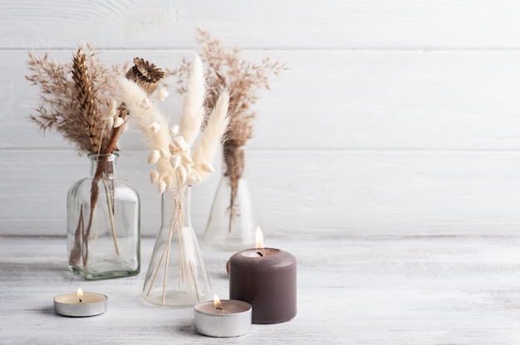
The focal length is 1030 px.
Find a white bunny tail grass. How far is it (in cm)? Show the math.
Pixel: (150, 130)
Edge pixels: (130, 80), (171, 183)
Size in the image = √((171 − 130)² + (183 − 80)²) = 111 px
Actual size ≈ 7.9 cm
Depth = focal length × actual size / size in the image = 1030 × 7.9 / 111 = 73.3 cm
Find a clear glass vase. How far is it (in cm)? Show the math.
Pixel: (104, 223)
Edge pixels: (100, 155), (105, 278)
Size in the image = √((105 − 100)² + (278 − 155)²) = 123 px
Actual size ≈ 9.7 cm
Depth = focal length × actual size / size in the image = 1030 × 9.7 / 123 = 81.2 cm
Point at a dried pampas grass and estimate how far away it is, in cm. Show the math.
Pixel: (239, 98)
Edge pixels: (218, 40), (231, 222)
Size in the image = √((231 − 218)² + (222 − 40)²) = 182 px
Actual size ≈ 16.1 cm
Depth = focal length × actual size / size in the image = 1030 × 16.1 / 182 = 91.1 cm
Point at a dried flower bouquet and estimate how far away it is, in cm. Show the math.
Pixel: (177, 163)
Edge pixels: (164, 303), (197, 56)
Size in the image = √((197 − 164)² + (303 − 56)²) = 249 px
Actual size ≈ 17.8 cm
Depth = focal length × actual size / size in the image = 1030 × 17.8 / 249 = 73.6 cm
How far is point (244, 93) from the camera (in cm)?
89.6
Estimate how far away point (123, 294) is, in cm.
75.7
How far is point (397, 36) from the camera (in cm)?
95.0
